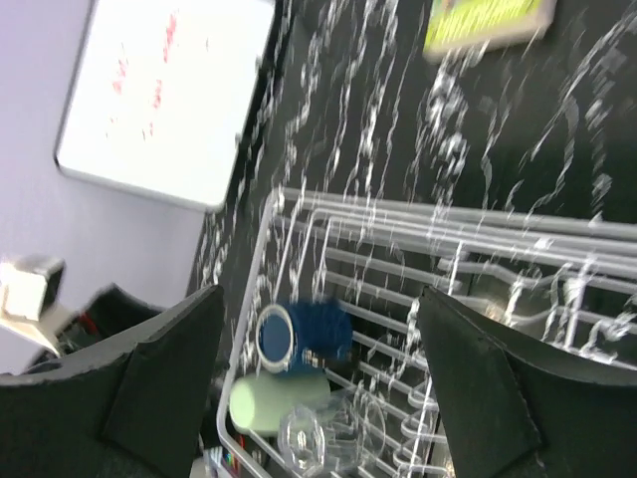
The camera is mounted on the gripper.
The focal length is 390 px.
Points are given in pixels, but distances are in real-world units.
The distance from the spot at (51, 165) to the spot at (556, 292) is seventy-six centimetres.
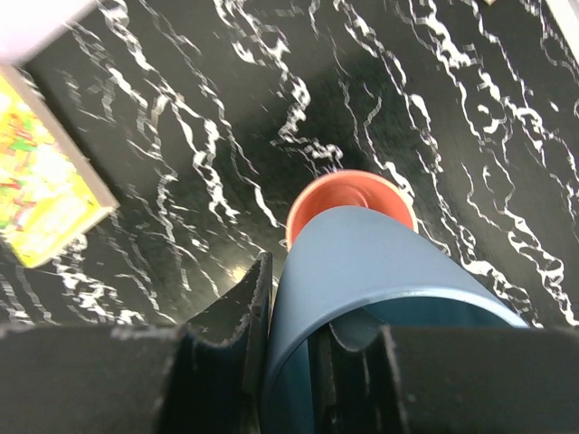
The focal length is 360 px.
The distance from the spot at (44, 125) to the spot at (165, 292) is twenty-three centimetres.
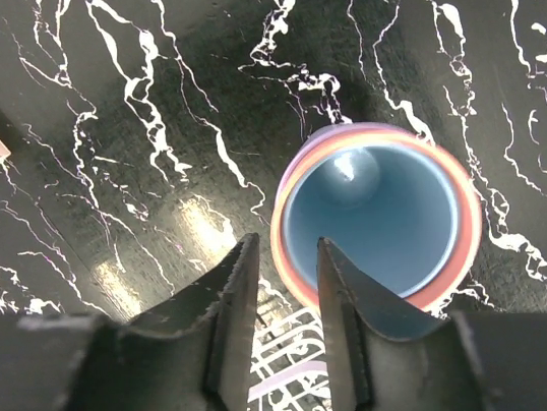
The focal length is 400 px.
The distance from the spot at (204, 175) to the spot at (77, 6) is fifteen centimetres.
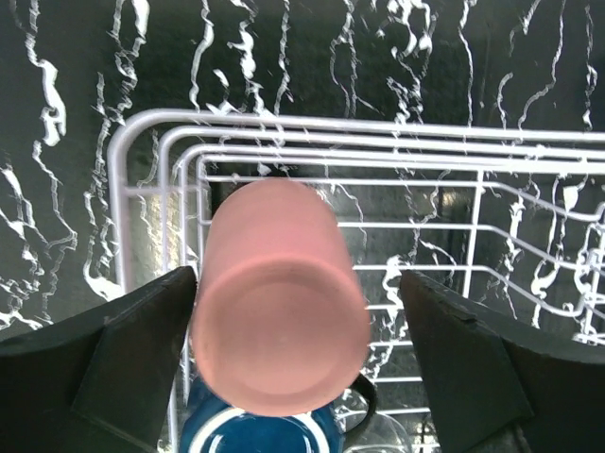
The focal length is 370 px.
The distance from the spot at (143, 194) to the spot at (60, 144) is six centimetres.
